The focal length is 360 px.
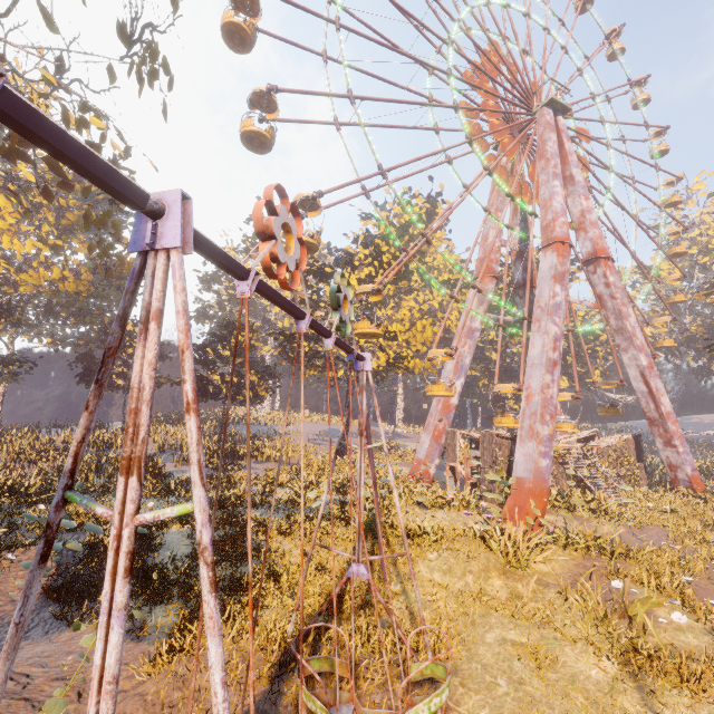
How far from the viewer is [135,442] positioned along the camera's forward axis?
216cm

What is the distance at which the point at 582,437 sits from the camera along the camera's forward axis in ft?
93.5

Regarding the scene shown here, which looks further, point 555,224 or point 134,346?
point 134,346

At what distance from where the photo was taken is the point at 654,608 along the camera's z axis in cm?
828

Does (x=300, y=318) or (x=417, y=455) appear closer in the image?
(x=300, y=318)

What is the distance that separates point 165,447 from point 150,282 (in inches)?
1352

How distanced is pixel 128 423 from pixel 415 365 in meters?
30.7

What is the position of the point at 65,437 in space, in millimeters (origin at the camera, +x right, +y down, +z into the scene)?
(-26661, 7392, 32625)

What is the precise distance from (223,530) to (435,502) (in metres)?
10.1

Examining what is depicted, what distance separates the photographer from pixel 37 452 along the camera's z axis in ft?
87.7

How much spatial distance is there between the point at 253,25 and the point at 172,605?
81.6 ft

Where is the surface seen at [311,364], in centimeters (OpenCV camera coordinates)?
(-409, 66, 3231)

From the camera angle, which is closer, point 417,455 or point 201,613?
point 201,613

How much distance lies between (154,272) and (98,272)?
3681cm

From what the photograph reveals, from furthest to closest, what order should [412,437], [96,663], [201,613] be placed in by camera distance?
[412,437]
[201,613]
[96,663]

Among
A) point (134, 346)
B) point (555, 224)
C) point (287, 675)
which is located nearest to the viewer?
point (287, 675)

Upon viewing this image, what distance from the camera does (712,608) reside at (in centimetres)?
818

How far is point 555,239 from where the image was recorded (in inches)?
852

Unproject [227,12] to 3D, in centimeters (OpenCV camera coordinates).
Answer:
(-632, -1674, 1736)

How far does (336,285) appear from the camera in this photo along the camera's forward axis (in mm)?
6188

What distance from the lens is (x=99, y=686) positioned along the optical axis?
197cm

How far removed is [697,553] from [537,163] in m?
24.8

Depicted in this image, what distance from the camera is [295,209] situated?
15.0ft
